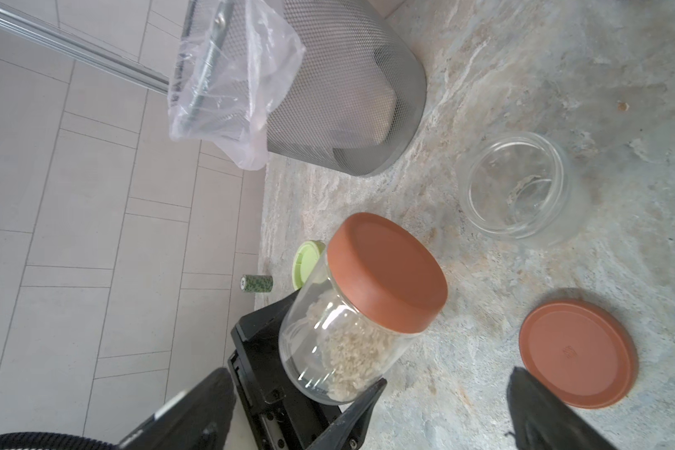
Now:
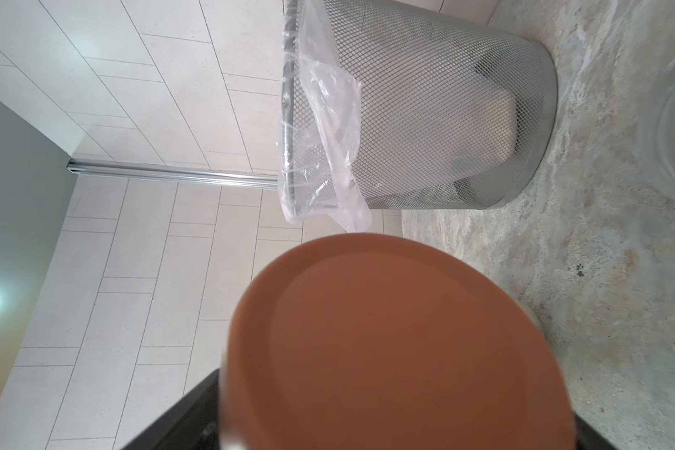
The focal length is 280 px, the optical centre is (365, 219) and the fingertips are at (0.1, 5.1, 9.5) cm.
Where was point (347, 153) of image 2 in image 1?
[270, 101]
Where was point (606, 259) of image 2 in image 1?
[421, 230]
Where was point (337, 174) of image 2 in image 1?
[256, 117]
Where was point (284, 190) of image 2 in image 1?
[186, 108]
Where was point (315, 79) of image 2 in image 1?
[265, 24]
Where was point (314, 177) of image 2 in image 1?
[227, 108]
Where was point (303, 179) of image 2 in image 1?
[214, 106]
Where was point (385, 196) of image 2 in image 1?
[278, 142]
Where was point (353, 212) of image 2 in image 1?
[256, 153]
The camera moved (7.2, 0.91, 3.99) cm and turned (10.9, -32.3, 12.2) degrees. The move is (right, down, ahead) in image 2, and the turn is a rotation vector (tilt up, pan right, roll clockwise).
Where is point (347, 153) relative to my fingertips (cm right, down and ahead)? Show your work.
In image 1: (270, 101)
Lens distortion: small
Corrected for the turn = (270, 101) rotated by (-10.9, 32.3, -12.2) degrees = (417, 168)
Shift in x = 417 - 347 = 70 px
Pixels from centre = 417 - 365 = 52 px
Depth = (focal length * move right - pixels from centre * move ahead) / shift = (280 * 7.2 - 52 * 3.99) / 70 = (2016 - 207.48) / 70 = 1808.52 / 70 = 25.8 cm
Right of the camera ~ -1.7 cm
Down from the camera ~ -5.7 cm
From the fingertips = (right, down, depth) - fingertips = (-1.7, -5.7, 25.8) - (0.1, 5.1, 9.5) = (-1.8, -10.8, 16.3) cm
Would the fingertips close on that exact spot? no
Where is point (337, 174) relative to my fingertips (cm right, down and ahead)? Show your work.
In image 1: (256, 117)
Lens distortion: small
Corrected for the turn = (256, 117) rotated by (-10.9, 32.3, -12.2) degrees = (408, 186)
Shift in x = 408 - 337 = 71 px
Pixels from centre = 408 - 365 = 43 px
Depth = (focal length * move right - pixels from centre * move ahead) / shift = (280 * 7.2 - 43 * 3.99) / 71 = (2016 - 171.57) / 71 = 1844.43 / 71 = 26.0 cm
Right of the camera ~ -2.6 cm
Down from the camera ~ -3.9 cm
From the fingertips = (right, down, depth) - fingertips = (-2.6, -3.9, 26.0) - (0.1, 5.1, 9.5) = (-2.7, -9.0, 16.5) cm
Would the fingertips close on that exact spot? no
